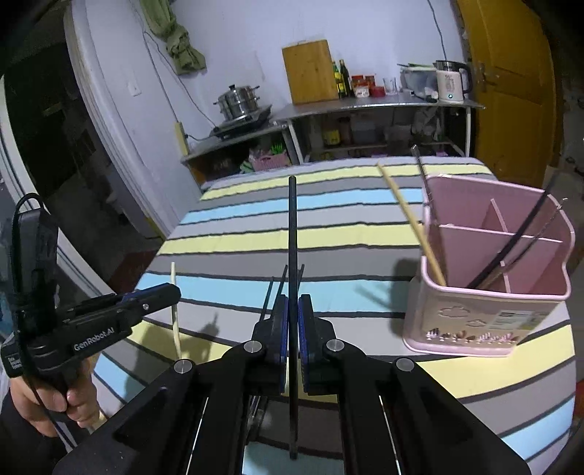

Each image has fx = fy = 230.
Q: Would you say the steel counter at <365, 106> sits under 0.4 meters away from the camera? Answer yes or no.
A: No.
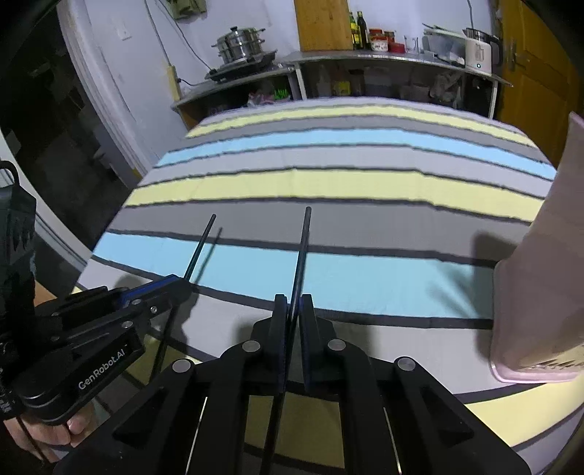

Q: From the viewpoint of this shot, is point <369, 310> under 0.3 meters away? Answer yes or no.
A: Yes.
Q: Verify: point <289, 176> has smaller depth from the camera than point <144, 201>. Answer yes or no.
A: Yes.
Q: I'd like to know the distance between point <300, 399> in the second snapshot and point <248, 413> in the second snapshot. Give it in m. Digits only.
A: 0.036
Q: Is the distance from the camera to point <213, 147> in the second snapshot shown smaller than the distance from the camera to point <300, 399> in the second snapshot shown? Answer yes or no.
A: No.
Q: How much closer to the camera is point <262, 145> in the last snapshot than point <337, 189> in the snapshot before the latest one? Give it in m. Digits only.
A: 0.133
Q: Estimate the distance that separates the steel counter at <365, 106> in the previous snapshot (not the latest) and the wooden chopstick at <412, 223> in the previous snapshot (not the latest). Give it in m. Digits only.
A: 1.056
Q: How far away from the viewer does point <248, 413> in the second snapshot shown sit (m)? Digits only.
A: 0.112
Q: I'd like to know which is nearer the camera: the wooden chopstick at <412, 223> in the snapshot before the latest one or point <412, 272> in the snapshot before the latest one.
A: wooden chopstick at <412, 223> in the snapshot before the latest one
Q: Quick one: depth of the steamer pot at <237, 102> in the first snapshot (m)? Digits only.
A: 1.126
